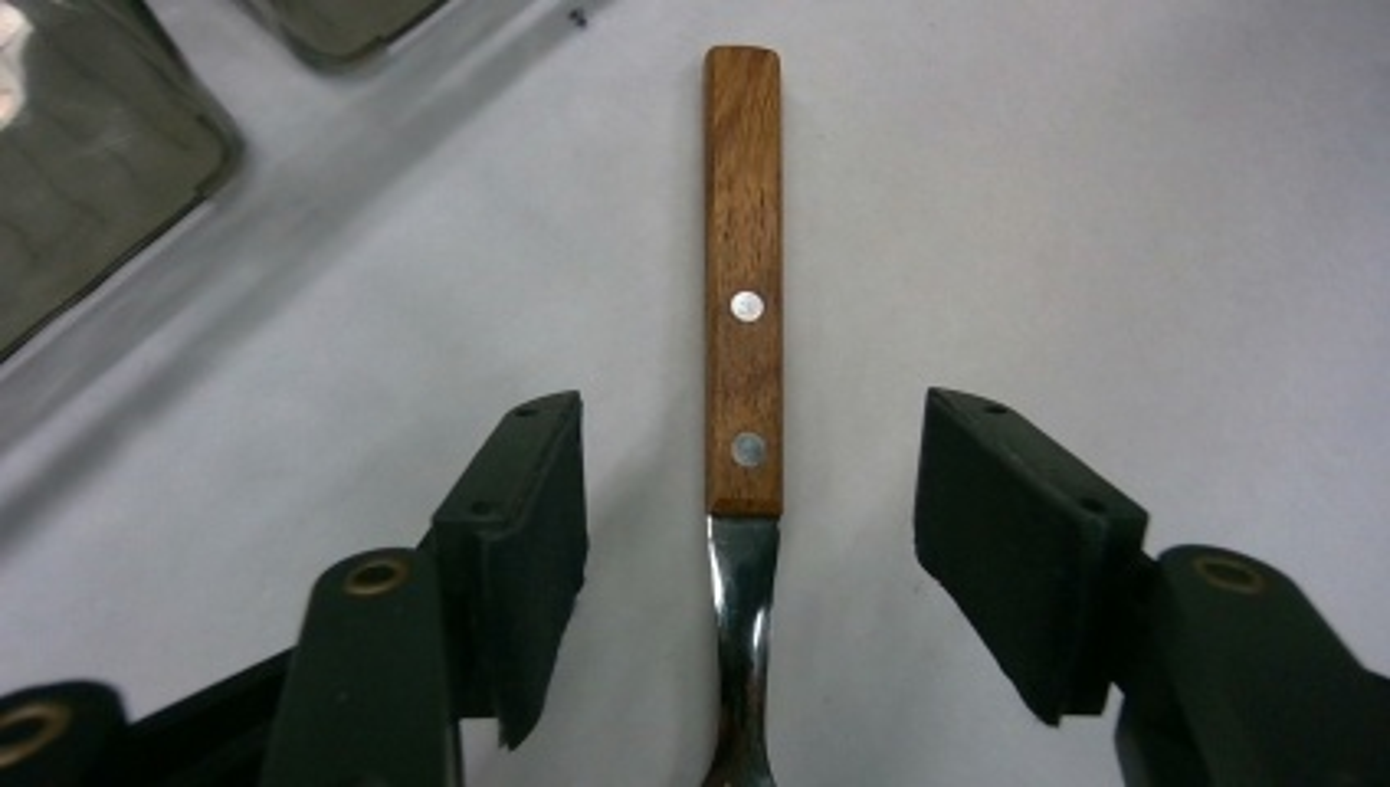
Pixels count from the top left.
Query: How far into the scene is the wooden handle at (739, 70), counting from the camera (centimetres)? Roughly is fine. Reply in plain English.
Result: I'd estimate 15 centimetres.
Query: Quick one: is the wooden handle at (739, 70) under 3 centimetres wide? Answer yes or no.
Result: yes
